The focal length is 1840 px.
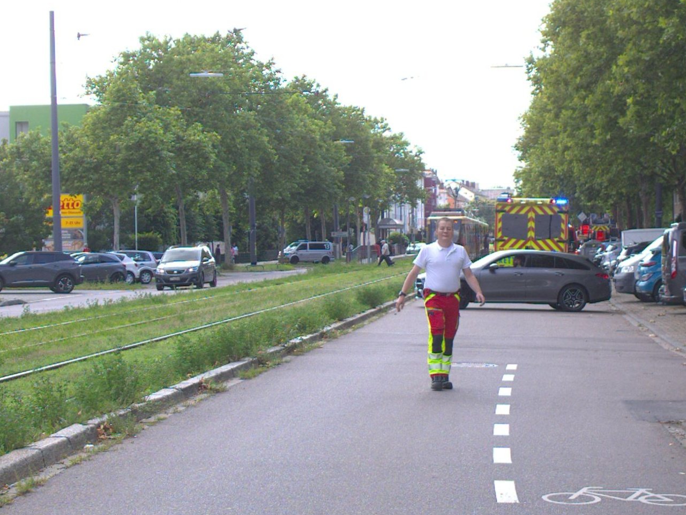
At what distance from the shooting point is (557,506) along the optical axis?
34.2 ft

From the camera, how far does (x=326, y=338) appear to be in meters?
27.3

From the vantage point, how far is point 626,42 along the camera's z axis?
152 feet

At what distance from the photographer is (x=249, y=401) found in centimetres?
1719

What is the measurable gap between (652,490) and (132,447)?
3.87m

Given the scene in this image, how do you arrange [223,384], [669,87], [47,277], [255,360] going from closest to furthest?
[223,384] → [255,360] → [669,87] → [47,277]

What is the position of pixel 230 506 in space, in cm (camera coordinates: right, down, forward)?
(-63, 140, 1034)

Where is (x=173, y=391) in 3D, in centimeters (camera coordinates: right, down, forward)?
(-157, 124, 1706)

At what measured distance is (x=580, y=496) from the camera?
35.5 ft

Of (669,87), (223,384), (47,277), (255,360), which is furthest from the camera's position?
(47,277)

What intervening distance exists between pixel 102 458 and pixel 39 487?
1.74 meters

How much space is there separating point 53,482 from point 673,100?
4100 centimetres

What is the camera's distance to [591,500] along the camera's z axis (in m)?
10.7

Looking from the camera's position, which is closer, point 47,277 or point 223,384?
point 223,384

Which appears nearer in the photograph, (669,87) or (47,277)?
(669,87)

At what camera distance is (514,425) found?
1533cm

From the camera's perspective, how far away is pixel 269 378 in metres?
19.9

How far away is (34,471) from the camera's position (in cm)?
1130

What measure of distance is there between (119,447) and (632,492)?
3781mm

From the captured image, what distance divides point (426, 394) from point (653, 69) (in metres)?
25.3

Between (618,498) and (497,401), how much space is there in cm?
683

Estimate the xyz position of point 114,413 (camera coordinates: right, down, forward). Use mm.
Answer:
(-1806, 1223, 14498)
